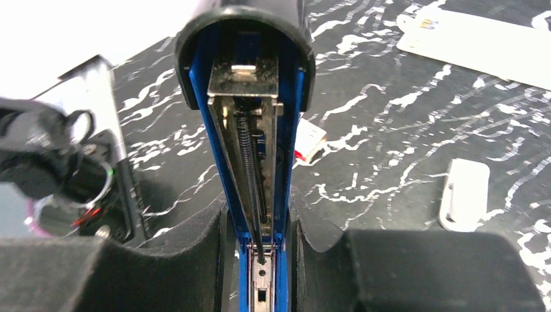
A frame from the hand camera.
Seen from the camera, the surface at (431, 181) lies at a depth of 11.0 inches.
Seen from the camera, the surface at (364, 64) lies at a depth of 14.6 inches.
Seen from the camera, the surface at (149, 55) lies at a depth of 20.2 inches.
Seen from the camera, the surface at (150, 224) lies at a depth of 13.5 inches.
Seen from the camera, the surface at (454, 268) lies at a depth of 1.3 inches.
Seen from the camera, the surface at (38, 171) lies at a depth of 10.9 inches.
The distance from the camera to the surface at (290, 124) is 3.1 inches.
